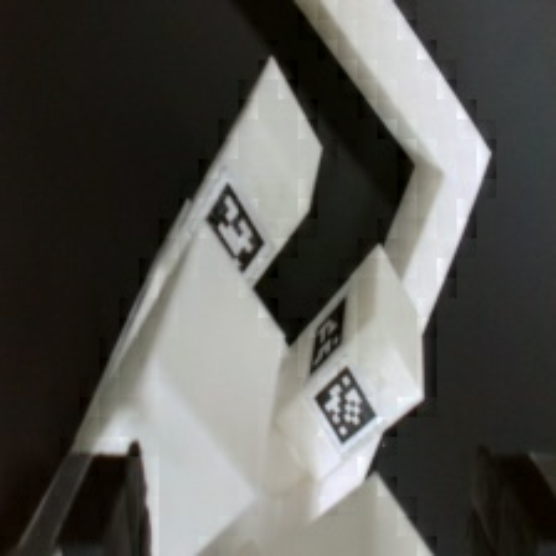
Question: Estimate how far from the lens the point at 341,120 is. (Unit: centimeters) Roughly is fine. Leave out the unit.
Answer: 22

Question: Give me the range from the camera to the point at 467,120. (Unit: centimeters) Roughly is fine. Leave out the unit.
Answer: 20

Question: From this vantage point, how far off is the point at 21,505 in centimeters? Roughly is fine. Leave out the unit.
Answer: 21

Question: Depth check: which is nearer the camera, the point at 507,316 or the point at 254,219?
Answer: point at 254,219

